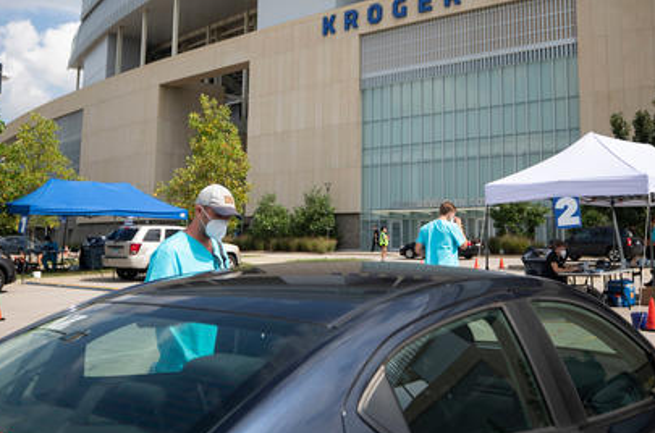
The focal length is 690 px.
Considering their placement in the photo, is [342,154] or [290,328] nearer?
[290,328]

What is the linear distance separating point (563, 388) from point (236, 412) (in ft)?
3.93

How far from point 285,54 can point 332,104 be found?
17.4 feet

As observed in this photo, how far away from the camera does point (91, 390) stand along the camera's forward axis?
1909 mm

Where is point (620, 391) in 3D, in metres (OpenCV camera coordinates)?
(1.07, 0.64, 2.59)

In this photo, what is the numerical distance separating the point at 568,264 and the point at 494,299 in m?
11.4

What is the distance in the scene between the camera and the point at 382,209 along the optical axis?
141 feet

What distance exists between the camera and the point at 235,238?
4693 centimetres

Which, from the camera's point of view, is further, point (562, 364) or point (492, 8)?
point (492, 8)

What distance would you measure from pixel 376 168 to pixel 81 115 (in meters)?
37.2

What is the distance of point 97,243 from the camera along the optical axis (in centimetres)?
2721

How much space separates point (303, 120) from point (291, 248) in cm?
903

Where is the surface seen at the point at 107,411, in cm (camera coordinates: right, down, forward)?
(-55, 48, 179)

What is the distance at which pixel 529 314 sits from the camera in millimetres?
2320

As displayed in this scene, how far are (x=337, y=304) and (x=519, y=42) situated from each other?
3798 centimetres

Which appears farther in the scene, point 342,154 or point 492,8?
point 342,154

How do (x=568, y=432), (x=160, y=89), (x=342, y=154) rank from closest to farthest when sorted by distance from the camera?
(x=568, y=432)
(x=342, y=154)
(x=160, y=89)

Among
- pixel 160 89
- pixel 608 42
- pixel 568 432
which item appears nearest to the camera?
pixel 568 432

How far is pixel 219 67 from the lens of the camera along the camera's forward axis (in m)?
51.8

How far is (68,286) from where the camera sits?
19.7m

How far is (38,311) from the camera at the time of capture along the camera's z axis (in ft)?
45.7

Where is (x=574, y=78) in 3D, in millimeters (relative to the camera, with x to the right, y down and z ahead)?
(13031, -7299, 35706)

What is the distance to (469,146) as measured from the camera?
39.9 meters
